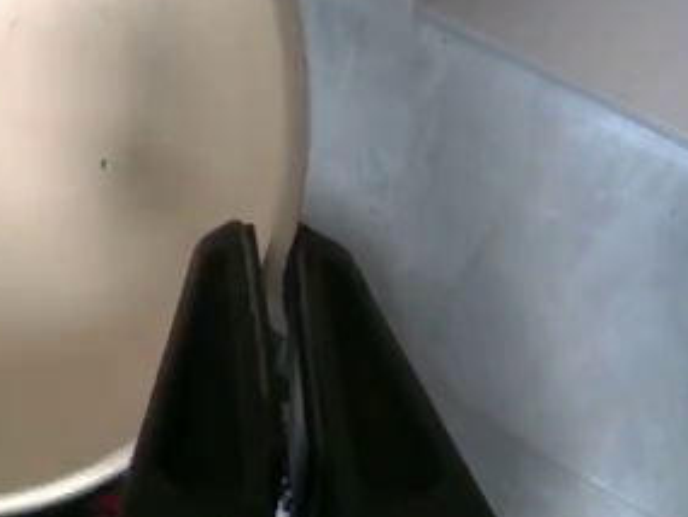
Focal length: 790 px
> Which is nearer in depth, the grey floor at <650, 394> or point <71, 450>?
Point <71, 450>
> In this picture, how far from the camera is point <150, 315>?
0.169 m
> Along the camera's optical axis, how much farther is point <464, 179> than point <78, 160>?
0.496 m
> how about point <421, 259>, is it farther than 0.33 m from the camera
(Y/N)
Y
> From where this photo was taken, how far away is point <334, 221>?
0.682 m
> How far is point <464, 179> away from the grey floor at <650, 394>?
0.220 m
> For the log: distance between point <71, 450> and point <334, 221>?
0.537 m
